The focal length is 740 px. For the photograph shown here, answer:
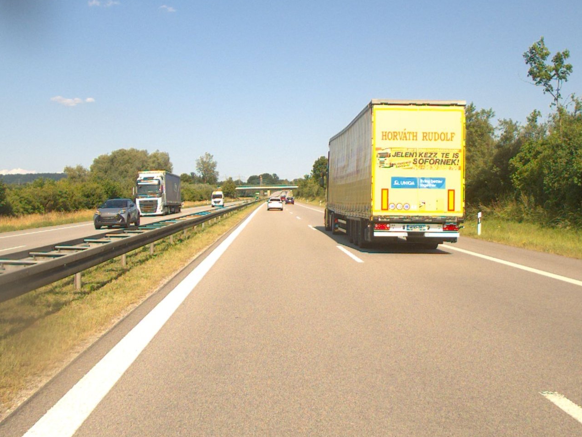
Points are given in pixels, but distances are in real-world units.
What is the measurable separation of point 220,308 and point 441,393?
16.4 feet

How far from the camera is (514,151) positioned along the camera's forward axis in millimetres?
38845

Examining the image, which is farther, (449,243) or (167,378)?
(449,243)

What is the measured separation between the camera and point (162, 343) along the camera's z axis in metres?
7.83

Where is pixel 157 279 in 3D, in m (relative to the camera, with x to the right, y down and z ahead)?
(-2.45, 1.07, 13.63)

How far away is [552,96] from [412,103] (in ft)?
61.1

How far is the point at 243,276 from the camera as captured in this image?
14.4m

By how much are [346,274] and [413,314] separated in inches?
197

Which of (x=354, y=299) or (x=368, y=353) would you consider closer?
(x=368, y=353)

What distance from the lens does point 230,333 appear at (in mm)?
8427

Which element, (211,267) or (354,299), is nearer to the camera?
(354,299)

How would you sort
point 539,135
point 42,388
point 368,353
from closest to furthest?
point 42,388 < point 368,353 < point 539,135

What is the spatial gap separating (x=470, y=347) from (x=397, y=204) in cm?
1134

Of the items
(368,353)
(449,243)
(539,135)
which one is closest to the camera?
(368,353)

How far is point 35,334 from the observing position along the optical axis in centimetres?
813

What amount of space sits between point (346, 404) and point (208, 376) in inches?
59.1

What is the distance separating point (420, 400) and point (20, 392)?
3.13 meters

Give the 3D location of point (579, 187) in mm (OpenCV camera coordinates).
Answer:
(11488, -1178, 29421)

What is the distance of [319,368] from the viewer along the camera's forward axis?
677 centimetres

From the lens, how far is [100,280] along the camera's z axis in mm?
13395

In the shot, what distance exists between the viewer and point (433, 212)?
747 inches

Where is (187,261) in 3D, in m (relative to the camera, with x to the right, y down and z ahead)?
(-2.44, 0.97, 17.47)

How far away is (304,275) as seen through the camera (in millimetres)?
14684
